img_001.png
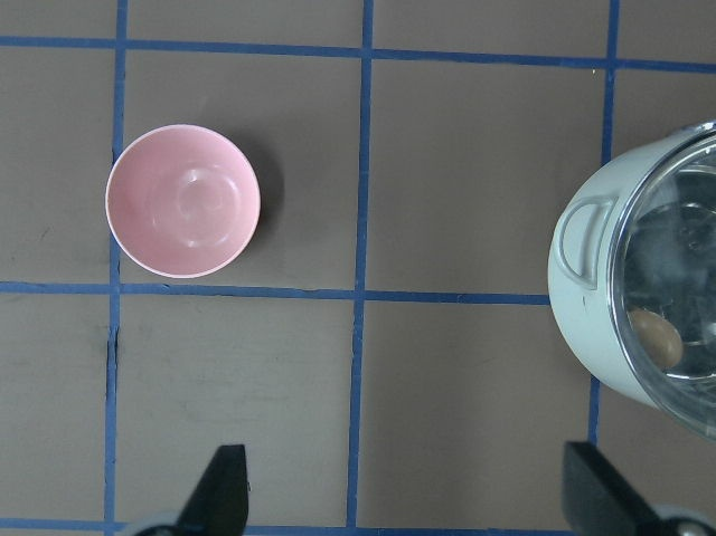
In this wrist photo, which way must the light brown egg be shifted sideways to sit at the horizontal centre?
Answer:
Left
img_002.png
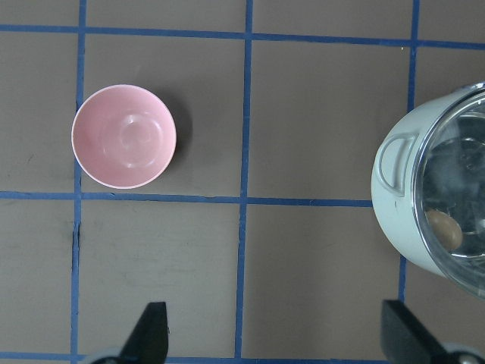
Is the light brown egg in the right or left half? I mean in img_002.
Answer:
Right
